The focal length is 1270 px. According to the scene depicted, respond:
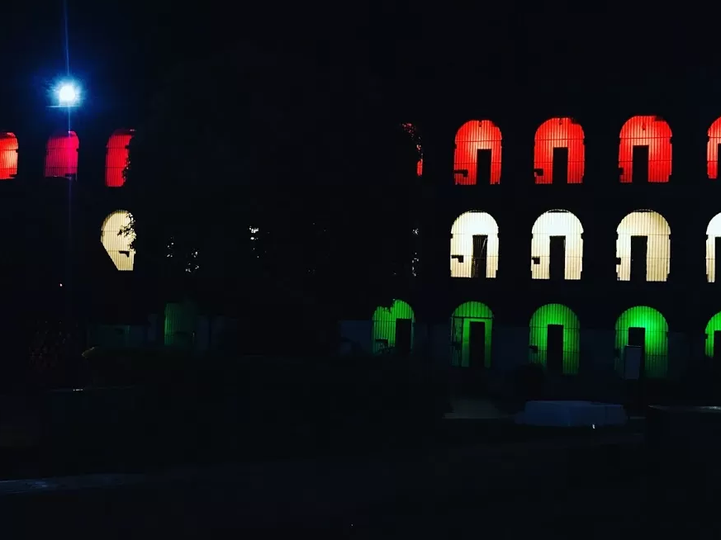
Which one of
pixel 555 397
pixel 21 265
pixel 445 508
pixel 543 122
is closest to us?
pixel 445 508

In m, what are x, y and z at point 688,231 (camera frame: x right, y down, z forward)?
(11.51, -1.35, 44.54)

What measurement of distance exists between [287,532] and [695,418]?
794 cm

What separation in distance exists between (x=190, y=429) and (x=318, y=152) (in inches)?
285

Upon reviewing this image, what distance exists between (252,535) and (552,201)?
121ft

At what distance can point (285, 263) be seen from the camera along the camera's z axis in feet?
66.3

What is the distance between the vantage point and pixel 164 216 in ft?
68.1

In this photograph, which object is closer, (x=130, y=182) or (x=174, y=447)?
(x=174, y=447)

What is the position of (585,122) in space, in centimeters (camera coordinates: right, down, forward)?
(816, -534, 4595)

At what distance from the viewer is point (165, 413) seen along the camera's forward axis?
14.1 metres

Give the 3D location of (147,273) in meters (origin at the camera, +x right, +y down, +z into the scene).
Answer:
(-3.35, 0.06, 19.91)

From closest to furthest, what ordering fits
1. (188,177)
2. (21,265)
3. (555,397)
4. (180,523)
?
1. (180,523)
2. (21,265)
3. (188,177)
4. (555,397)

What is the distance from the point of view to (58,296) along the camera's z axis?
54.7 ft

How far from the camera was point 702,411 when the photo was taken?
1767 cm

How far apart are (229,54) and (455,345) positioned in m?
27.7

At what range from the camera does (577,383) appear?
43.1 metres

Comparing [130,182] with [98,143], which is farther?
[98,143]

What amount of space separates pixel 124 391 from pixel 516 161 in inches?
1365

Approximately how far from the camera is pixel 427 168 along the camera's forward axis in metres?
47.8

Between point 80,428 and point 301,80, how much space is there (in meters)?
9.40

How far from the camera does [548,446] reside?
15633mm

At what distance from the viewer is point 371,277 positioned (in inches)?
814

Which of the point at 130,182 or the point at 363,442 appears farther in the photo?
the point at 130,182
